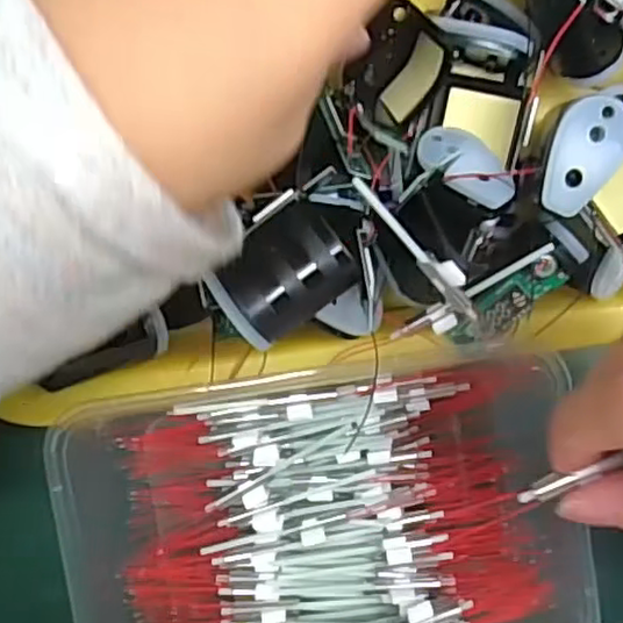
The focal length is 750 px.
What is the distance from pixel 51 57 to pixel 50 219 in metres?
0.029

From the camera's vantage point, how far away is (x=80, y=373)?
0.255m

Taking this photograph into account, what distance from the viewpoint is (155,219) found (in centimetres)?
15.1

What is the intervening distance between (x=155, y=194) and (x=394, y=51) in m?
0.136

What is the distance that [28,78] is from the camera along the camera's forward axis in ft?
0.454

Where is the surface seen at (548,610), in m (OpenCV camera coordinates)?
(0.082, 0.104, 0.250)

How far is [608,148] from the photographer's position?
225 mm

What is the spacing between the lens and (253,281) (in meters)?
0.228

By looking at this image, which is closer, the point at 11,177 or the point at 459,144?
the point at 11,177

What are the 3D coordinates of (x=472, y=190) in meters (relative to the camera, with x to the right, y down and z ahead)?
(0.052, -0.038, 0.242)

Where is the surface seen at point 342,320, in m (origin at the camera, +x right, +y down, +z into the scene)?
(0.011, 0.003, 0.248)

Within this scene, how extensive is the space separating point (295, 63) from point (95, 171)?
1.77 inches

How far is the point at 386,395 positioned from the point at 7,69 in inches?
6.03

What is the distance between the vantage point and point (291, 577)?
254mm

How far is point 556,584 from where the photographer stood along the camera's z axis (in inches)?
9.85

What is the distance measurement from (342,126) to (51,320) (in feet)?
0.417

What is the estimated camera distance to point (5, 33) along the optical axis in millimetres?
141

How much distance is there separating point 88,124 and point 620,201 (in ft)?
0.582

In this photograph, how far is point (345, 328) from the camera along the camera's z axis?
0.248m
